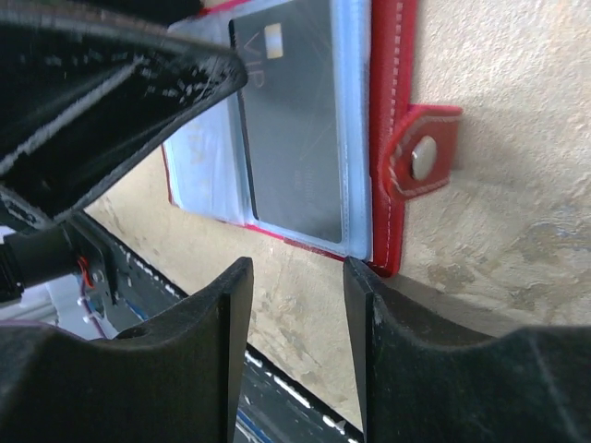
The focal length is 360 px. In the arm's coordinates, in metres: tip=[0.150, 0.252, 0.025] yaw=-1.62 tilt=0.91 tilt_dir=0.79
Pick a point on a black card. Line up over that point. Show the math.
Black card: at (282, 41)
Going straight down, the gripper lands at: (322, 254)
Offset right in the image ≈ -0.008 m
Offset up in the image ≈ 0.084 m
Image right, in the arm's axes = (cos(yaw), sin(yaw)) = (cos(-1.62), sin(-1.62)) = (-0.049, -0.999)
Image up, in the arm's axes = (-sin(yaw), cos(yaw)) = (0.999, -0.049)
Move = offset right × image right + offset up × image up = -0.008 × (-0.049, -0.999) + 0.084 × (0.999, -0.049) = (0.084, 0.004) m
New position = tip + move = (0.150, 0.252) + (0.084, 0.004) = (0.234, 0.256) m
Length of the move = √(0.084² + 0.004²) = 0.084 m
Lined up already (within 0.02 m)? 0.084 ≥ 0.02, so no
